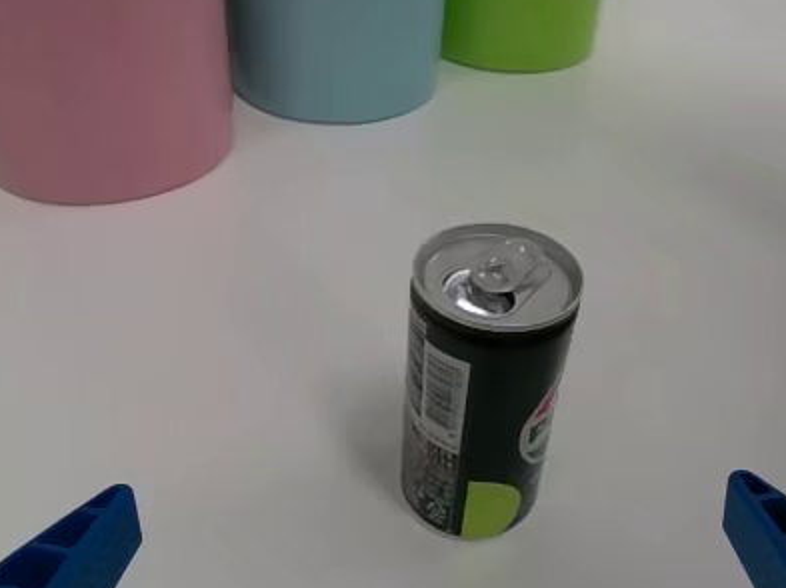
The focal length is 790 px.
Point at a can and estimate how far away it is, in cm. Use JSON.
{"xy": [491, 381], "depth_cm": 23.4}
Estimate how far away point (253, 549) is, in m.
0.277
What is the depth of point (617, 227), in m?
0.447
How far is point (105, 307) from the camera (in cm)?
37.4
